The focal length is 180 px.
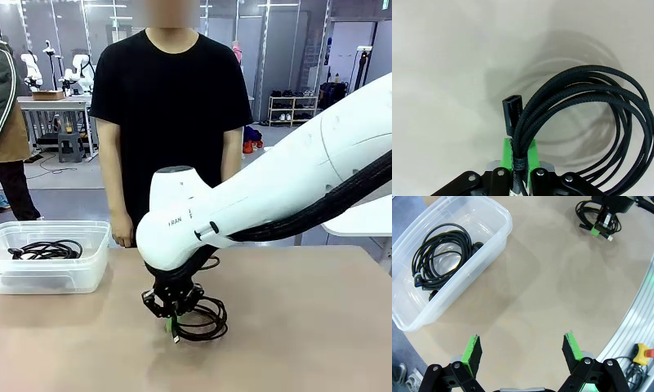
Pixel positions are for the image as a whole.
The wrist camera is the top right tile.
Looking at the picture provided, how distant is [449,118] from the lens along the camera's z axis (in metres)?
0.17

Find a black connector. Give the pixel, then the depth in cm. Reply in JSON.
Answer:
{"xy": [510, 114], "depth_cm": 13.2}

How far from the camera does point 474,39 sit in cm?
13.6

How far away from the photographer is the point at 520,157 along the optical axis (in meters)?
0.13

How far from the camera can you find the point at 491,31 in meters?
0.13

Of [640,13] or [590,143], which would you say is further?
[590,143]

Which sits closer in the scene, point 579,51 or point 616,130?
point 579,51

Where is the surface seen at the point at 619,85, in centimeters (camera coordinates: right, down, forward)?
(8.6, -1.1, 14.6)

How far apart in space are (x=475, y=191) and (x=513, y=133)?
5.9 cm

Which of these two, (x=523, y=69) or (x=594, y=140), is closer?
(x=523, y=69)

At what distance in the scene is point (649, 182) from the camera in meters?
0.21

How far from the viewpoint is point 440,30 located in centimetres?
13.3

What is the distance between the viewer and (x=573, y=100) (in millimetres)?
116

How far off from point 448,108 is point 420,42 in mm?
68

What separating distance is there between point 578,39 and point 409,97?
0.551ft

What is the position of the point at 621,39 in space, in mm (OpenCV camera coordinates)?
(82, -48, 130)

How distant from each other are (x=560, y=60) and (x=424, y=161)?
202mm

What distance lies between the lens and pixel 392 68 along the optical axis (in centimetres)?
14.8

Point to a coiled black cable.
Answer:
[595,122]
